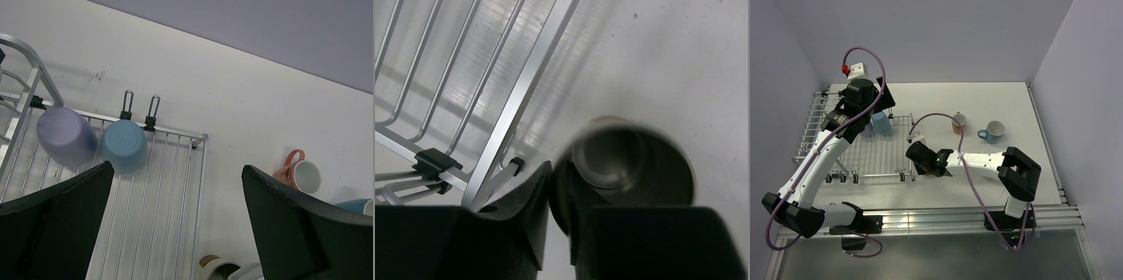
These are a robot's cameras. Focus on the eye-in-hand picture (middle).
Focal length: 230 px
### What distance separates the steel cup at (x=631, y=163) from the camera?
17.5 centimetres

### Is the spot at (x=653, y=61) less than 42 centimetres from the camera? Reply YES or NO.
YES

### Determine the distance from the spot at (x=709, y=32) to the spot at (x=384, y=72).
27.9 centimetres

